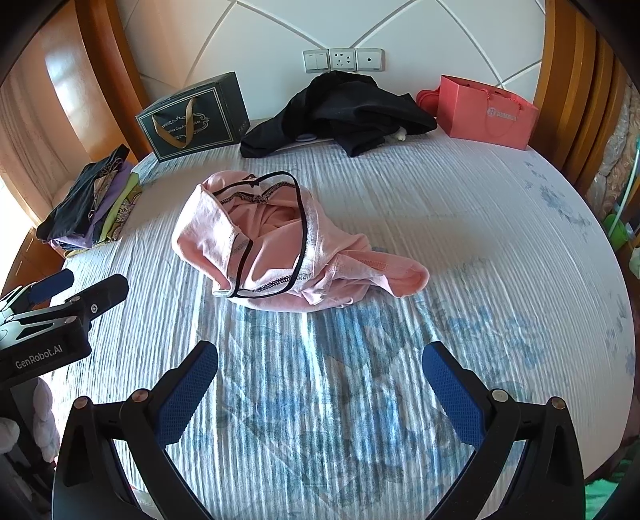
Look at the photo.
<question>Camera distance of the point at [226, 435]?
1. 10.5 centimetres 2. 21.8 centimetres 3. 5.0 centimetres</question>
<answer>2</answer>
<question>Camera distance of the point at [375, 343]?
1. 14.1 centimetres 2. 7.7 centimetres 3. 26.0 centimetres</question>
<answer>3</answer>
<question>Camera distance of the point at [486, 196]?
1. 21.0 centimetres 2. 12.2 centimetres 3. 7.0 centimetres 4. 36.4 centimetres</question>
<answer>4</answer>
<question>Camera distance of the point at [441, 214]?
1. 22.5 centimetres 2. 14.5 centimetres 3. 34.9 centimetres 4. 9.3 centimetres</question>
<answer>3</answer>
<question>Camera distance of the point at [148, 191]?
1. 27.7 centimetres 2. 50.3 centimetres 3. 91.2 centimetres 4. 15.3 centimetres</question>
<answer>2</answer>
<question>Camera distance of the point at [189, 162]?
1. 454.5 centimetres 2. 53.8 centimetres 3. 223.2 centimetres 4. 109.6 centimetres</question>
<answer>2</answer>
